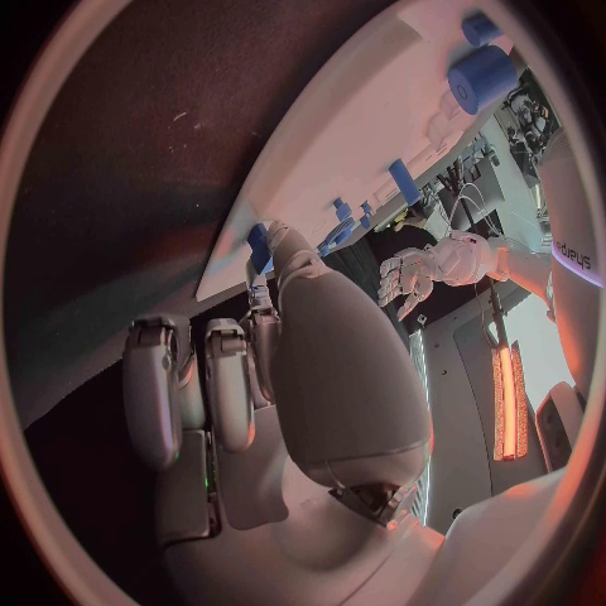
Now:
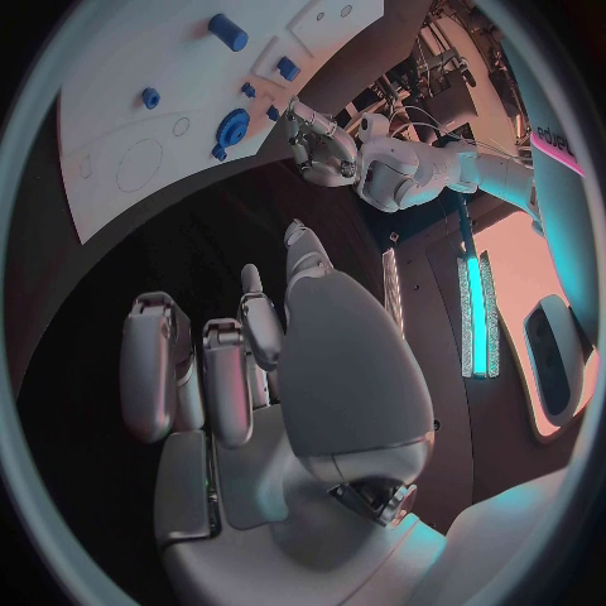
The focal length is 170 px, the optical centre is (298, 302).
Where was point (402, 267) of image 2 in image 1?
[429, 350]
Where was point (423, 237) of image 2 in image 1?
[451, 321]
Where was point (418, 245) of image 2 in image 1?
[446, 328]
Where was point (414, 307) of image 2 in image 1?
[441, 393]
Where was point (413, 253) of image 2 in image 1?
[441, 336]
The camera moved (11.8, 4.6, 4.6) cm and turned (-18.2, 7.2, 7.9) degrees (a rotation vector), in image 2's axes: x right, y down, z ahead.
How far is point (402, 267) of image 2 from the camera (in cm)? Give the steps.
Match in image 1: (429, 350)
Lens distortion: too large to triangulate
Estimated depth ~ 203.1 cm
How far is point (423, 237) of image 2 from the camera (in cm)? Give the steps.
Match in image 1: (451, 321)
Lens distortion: too large to triangulate
Estimated depth ~ 202.2 cm
